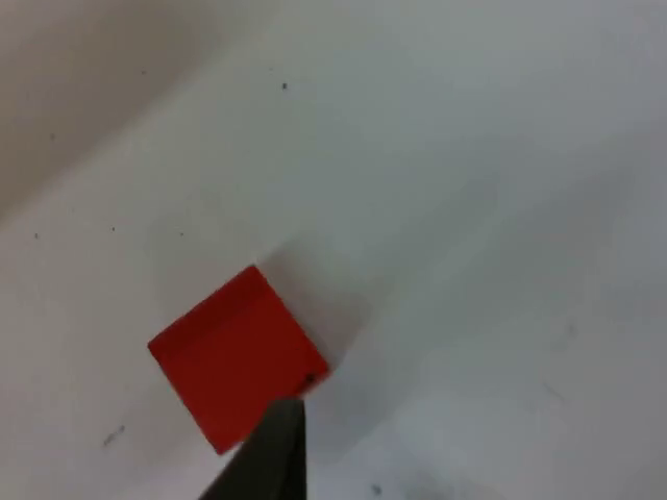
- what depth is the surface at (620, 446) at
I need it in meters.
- ~0.275 meters
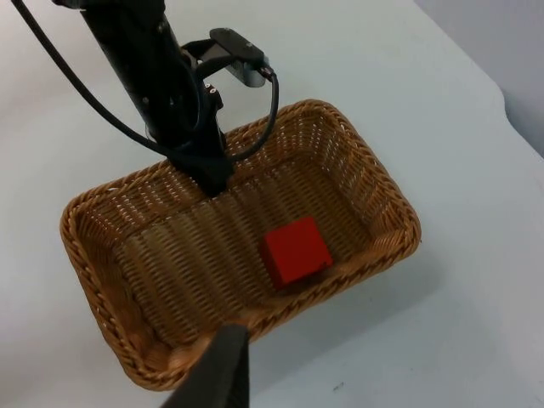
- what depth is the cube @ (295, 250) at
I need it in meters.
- ~0.469 meters
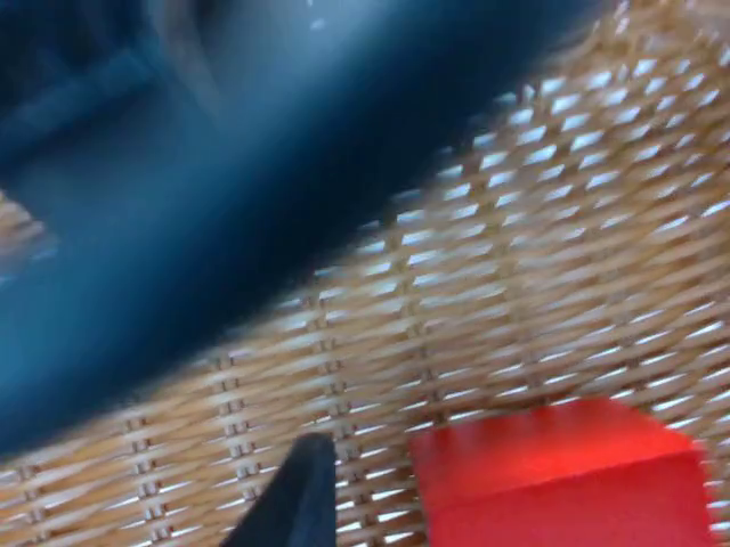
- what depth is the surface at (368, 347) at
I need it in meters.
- ~0.205 meters
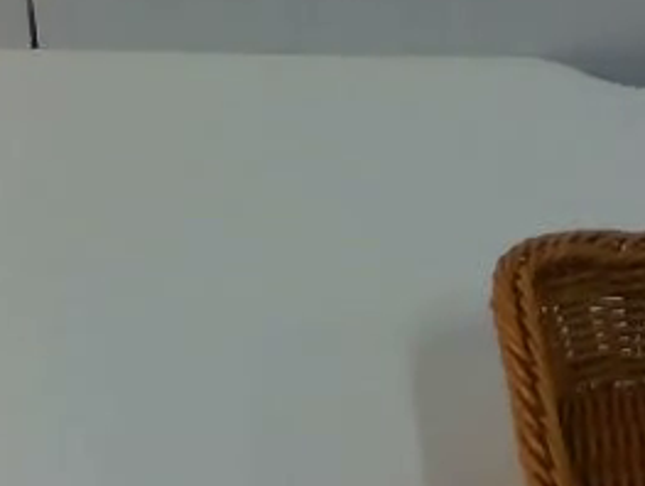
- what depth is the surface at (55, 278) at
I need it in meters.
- ~0.642 meters
